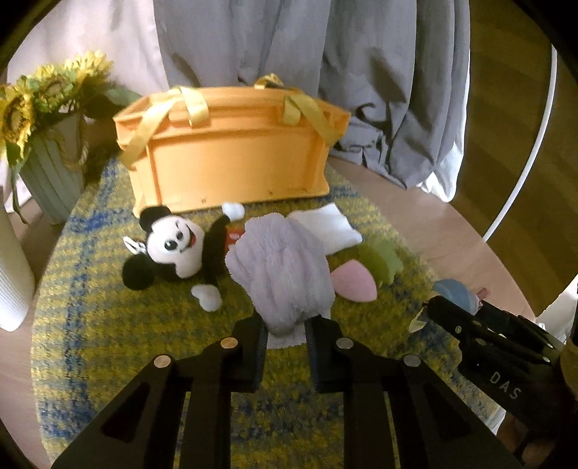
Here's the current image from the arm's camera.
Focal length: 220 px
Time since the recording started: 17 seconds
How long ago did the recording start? 17 seconds
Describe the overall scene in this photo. A robot gripper with black fingers reaches over a patterned rug scattered with soft toys and other small items. A large storage bin with ribbon-like handles stands behind them, in front of a draped curtain. Yellow flowers in a planter are at the left, and another black mechanical part is at the lower right.
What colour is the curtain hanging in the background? Grey
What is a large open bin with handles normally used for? Storing and carrying things
distance from camera to the rug near (108,324)? Give it in m. 0.146 metres from the camera.
Range to the spot at (281,257)? Give it in m. The camera is 0.104 metres from the spot at (281,257).
Which is farther away in this picture, the spot at (250,134) or the spot at (188,373)? The spot at (250,134) lies farther out.
